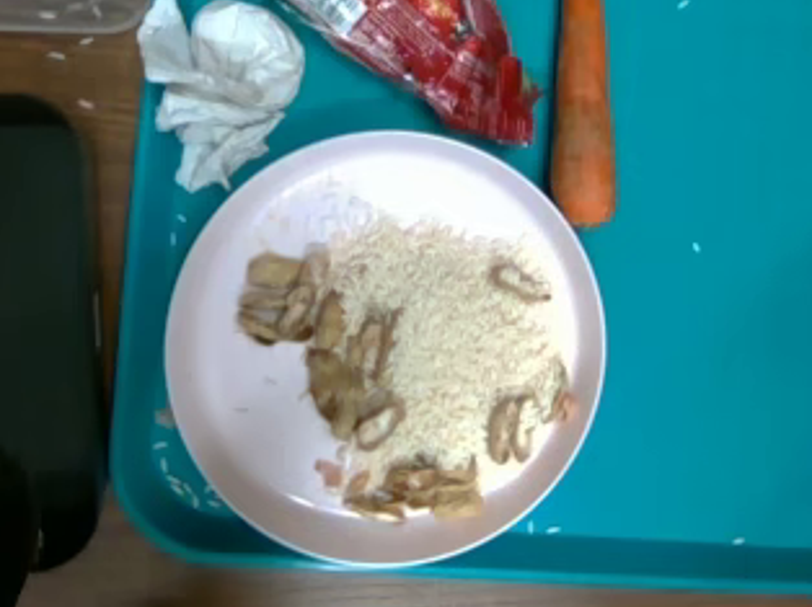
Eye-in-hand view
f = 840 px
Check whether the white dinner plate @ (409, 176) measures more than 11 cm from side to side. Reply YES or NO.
YES
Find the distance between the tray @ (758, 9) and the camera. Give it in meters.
about 0.389 m
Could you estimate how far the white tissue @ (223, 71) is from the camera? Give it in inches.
about 13.0 in
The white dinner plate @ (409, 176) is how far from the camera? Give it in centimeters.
about 36.3 cm
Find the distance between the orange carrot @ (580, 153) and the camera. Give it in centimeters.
about 35.7 cm
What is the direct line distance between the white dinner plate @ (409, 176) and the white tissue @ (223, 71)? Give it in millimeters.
about 89 mm
